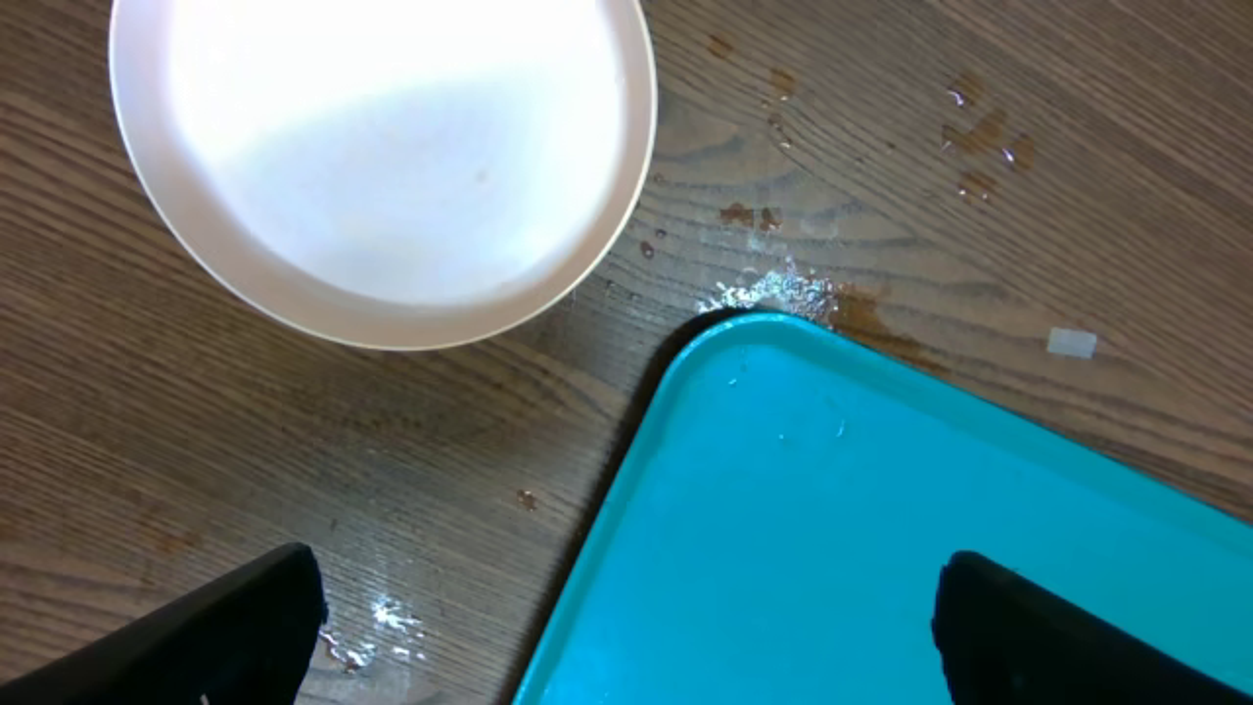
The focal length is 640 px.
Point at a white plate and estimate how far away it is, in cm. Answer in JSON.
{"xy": [388, 147], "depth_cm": 25.1}
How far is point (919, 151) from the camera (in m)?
0.286
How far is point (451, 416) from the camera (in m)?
0.274
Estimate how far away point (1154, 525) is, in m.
0.327
